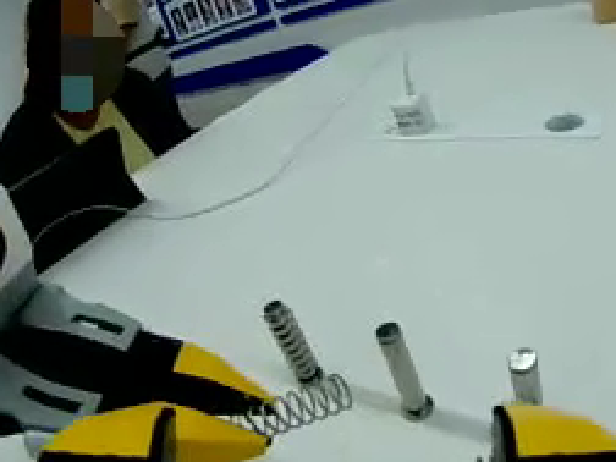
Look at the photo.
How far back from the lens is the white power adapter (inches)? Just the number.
21.9
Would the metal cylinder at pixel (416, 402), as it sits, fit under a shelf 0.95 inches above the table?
no
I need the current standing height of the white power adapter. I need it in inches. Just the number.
1.7
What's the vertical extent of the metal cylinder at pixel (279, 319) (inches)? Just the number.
2.2
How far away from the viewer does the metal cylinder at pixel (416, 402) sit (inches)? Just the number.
9.1
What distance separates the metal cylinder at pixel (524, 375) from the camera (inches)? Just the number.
6.9
